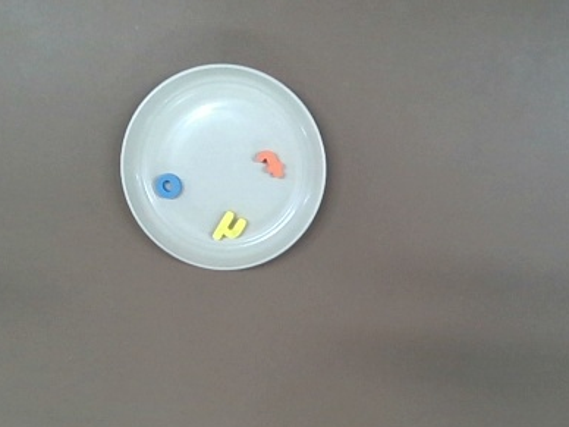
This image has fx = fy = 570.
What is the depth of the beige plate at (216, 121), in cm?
55.3
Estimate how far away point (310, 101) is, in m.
0.561
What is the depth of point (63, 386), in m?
0.630
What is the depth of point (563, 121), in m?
0.563
